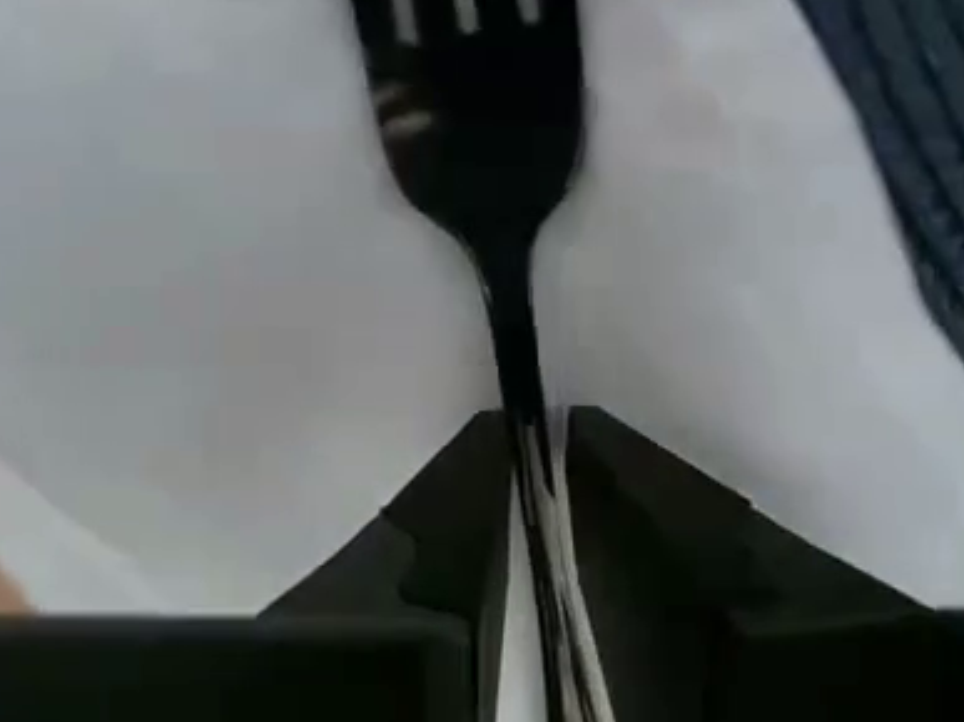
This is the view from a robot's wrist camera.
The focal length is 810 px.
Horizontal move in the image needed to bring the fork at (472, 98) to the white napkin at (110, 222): left.
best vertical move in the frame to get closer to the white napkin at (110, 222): up
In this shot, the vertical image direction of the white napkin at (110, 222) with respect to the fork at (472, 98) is down.
